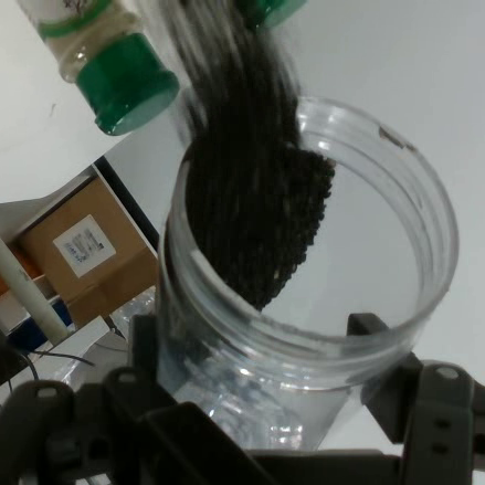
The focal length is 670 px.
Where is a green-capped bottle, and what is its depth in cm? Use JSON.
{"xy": [113, 65], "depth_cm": 24.8}
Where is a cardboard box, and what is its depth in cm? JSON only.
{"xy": [85, 249], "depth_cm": 137.9}
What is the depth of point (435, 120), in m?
0.83
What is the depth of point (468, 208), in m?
0.86
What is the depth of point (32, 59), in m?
0.42
